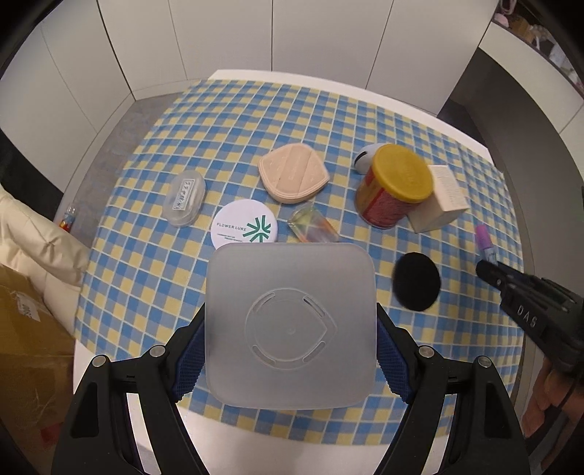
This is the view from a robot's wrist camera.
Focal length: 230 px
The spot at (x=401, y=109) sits 27.8 cm from the camera.
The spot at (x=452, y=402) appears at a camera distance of 14.6 cm.
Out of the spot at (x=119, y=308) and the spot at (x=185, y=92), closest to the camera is the spot at (x=119, y=308).
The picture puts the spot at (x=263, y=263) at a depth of 10.6 cm.
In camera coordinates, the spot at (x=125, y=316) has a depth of 16.2 cm.
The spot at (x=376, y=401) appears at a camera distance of 15.2 cm.
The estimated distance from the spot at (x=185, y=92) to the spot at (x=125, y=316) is 33.6 cm.
